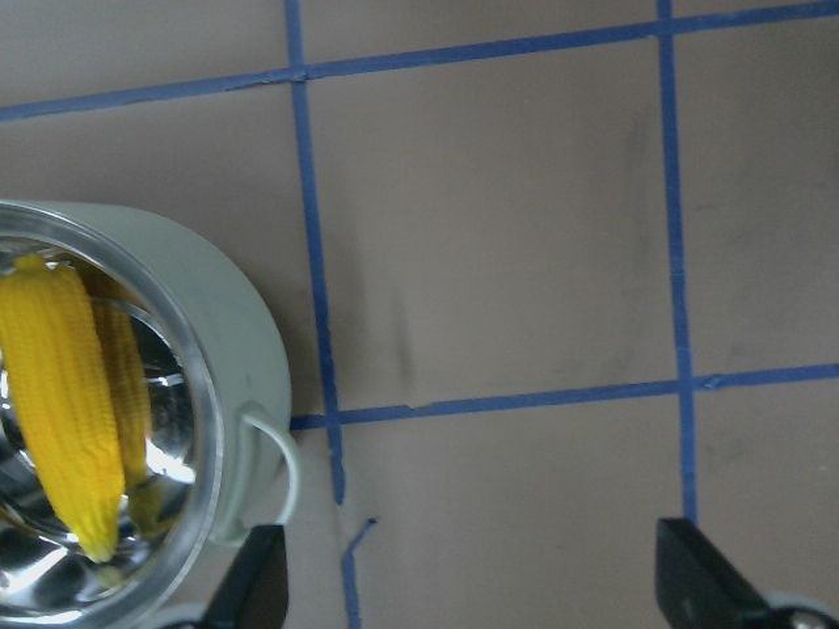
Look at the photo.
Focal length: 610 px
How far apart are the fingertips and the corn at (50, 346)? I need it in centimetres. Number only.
25.8
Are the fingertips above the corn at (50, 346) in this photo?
no
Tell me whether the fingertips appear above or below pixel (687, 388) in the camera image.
below
